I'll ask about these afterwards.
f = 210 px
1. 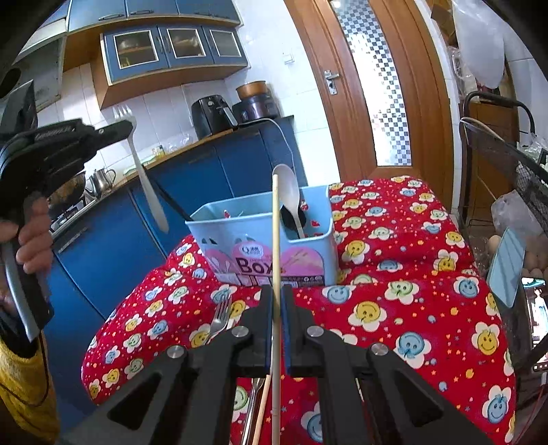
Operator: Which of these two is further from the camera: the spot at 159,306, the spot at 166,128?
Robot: The spot at 166,128.
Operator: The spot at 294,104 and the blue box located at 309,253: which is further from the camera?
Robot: The spot at 294,104.
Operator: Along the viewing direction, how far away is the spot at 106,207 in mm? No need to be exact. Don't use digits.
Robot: Five hundred sixty-eight millimetres.
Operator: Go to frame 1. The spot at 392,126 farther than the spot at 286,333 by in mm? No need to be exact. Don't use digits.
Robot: Nine hundred seventy-five millimetres.
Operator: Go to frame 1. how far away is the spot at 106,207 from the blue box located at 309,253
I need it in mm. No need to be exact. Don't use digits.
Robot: Seven hundred thirty-four millimetres.
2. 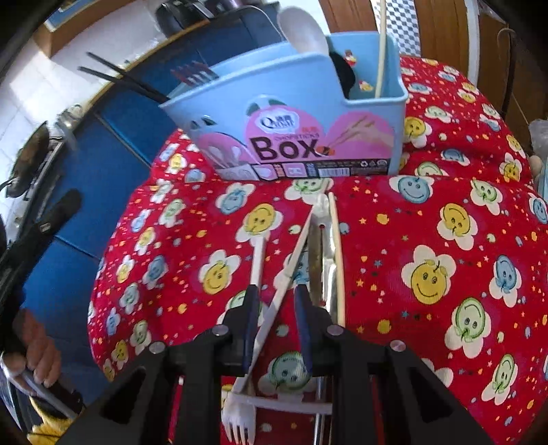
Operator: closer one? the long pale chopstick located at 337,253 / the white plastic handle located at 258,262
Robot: The long pale chopstick.
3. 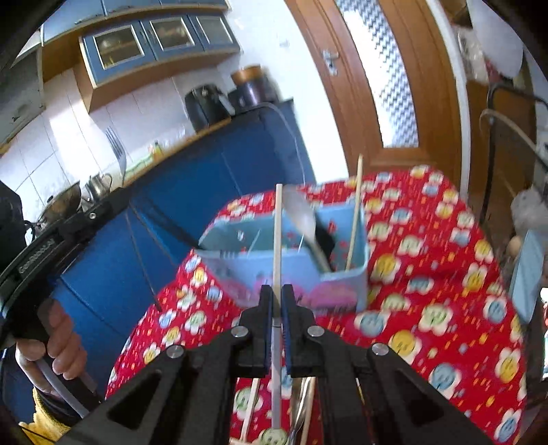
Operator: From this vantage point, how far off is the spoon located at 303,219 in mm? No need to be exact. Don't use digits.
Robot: Two hundred sixteen millimetres.
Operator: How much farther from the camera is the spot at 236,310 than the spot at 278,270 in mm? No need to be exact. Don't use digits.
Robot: One hundred sixty-one millimetres.
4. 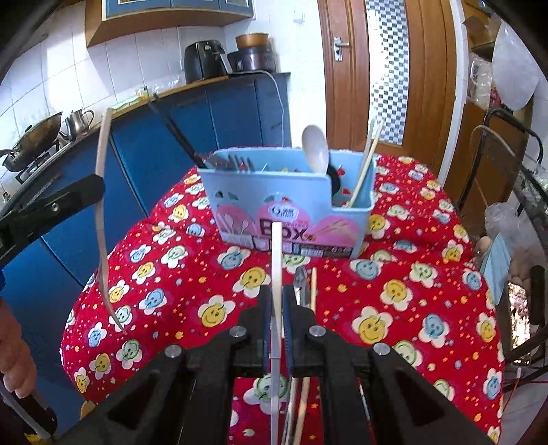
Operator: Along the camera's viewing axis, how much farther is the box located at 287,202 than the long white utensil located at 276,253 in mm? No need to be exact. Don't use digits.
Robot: Sixty-nine millimetres.
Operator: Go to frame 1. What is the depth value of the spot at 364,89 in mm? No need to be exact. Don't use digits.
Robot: Nine hundred ninety-three millimetres.
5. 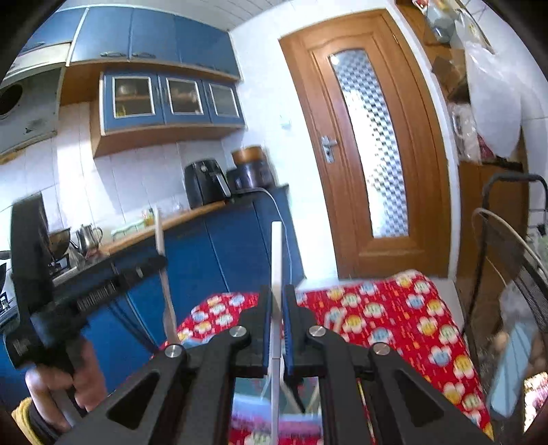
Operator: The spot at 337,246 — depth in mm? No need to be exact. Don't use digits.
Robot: One thousand four hundred sixty-six millimetres.
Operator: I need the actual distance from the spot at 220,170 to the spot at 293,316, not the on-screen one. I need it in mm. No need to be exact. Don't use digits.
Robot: One thousand two hundred ninety millimetres.
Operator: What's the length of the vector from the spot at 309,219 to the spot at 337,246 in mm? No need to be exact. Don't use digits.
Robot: Two hundred ninety-one millimetres.
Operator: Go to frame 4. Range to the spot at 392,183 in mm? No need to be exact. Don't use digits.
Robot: Three hundred forty-five millimetres.
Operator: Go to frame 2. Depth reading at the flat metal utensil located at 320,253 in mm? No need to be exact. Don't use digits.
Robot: One hundred forty-one millimetres.
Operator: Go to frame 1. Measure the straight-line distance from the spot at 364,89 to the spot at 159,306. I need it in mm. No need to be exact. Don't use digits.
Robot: One thousand four hundred seventy-seven millimetres.
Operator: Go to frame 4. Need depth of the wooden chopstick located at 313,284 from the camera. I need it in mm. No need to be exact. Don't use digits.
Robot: Two hundred thirteen millimetres.
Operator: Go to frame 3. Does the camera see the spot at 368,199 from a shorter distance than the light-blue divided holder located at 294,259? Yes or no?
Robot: No.
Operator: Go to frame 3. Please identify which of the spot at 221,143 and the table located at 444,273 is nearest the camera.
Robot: The table located at 444,273.
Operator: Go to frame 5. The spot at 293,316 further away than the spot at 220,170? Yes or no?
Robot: No.
